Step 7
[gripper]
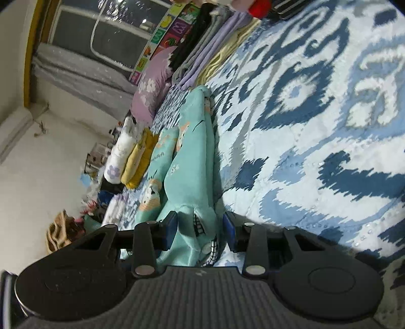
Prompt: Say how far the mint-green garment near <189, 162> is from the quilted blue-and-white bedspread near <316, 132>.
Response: About 146 mm

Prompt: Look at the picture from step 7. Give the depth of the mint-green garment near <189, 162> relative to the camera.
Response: About 220 mm

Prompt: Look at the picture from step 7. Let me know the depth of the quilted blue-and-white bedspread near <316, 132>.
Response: About 108 mm

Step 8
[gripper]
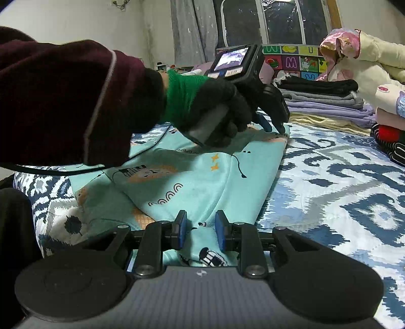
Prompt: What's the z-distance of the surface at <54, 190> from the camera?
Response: About 253 mm

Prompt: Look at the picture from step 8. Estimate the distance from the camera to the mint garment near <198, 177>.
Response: About 204 mm

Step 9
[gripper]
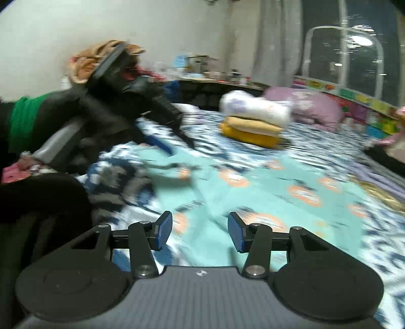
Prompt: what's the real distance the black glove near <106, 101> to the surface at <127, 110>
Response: About 29 mm

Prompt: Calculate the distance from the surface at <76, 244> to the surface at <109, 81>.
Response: About 181 mm

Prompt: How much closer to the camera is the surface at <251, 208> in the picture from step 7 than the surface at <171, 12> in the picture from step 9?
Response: 1299 mm

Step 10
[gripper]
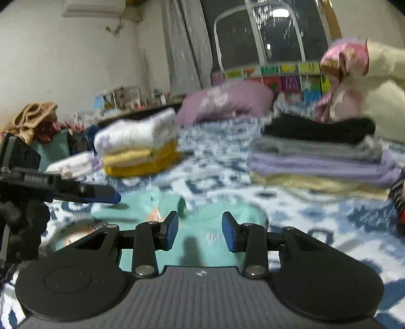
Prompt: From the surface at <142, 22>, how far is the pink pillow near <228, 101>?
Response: About 1902 mm

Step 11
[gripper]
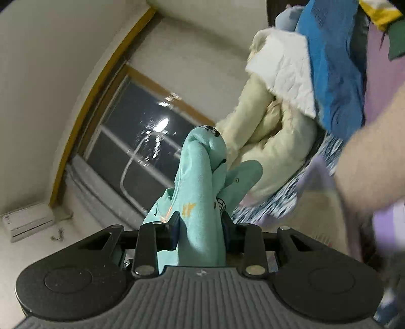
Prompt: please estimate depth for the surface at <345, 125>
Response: About 371 mm

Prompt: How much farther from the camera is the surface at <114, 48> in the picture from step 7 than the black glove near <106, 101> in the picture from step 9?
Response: 1272 mm

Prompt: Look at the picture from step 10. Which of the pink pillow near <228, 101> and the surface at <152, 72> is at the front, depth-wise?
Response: The pink pillow near <228, 101>

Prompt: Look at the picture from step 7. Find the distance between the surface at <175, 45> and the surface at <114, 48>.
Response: About 640 mm

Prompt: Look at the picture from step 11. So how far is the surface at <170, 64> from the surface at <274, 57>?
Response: About 1434 mm

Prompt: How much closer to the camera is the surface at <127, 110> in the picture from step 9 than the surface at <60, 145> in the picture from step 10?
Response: 885 mm

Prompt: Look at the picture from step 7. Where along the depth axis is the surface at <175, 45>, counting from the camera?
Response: About 1472 mm

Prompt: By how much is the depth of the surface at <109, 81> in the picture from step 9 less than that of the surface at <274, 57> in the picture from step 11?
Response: 376 mm

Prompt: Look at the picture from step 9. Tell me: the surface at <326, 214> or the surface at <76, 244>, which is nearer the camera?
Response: The surface at <76, 244>

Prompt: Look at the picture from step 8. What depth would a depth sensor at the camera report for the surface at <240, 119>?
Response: About 256 mm

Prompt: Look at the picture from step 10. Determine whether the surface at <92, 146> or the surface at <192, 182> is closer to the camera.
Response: The surface at <192, 182>

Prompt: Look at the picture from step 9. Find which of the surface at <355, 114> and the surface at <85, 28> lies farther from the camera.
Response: The surface at <355, 114>

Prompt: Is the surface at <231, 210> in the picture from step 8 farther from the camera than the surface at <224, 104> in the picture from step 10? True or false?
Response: False

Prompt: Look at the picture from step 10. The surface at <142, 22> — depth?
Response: About 1809 mm

